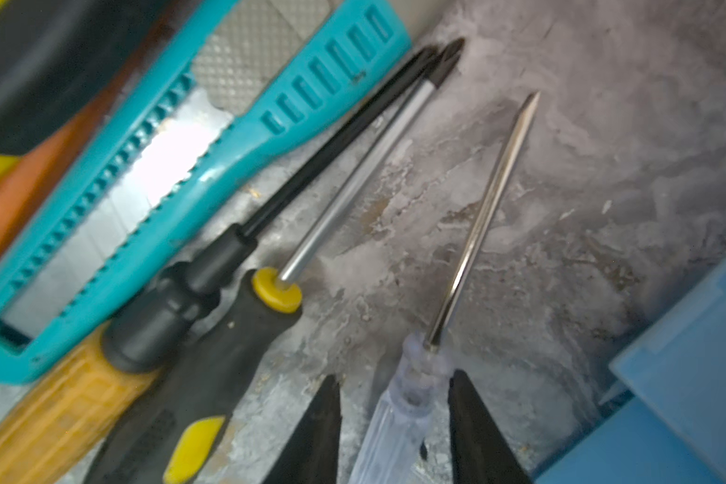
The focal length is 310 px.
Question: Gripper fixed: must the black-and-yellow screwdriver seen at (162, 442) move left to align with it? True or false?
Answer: false

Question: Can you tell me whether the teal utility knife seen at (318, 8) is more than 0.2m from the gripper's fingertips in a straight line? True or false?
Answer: false

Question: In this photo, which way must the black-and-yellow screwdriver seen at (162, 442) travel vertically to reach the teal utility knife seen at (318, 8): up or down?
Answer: up

